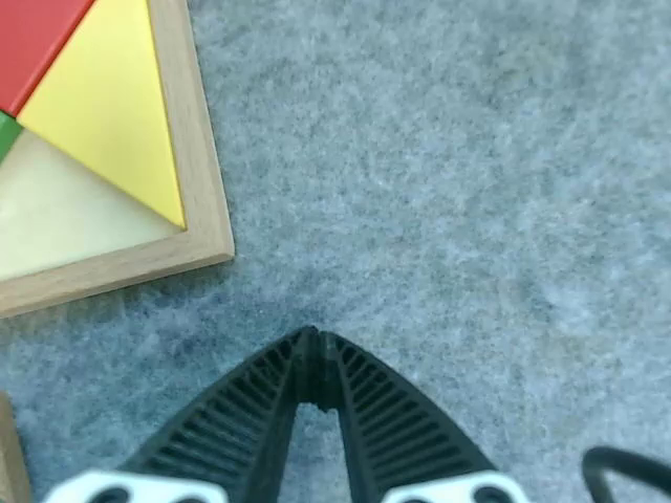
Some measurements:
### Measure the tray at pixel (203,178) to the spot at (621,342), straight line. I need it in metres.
0.125 metres

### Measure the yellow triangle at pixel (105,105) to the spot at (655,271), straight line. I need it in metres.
0.166 metres

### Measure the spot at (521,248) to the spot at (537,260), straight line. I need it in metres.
0.005 metres

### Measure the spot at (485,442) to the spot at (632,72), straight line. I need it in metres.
0.113 metres

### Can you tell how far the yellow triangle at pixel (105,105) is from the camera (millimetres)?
145 millimetres

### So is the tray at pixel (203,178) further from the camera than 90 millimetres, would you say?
yes

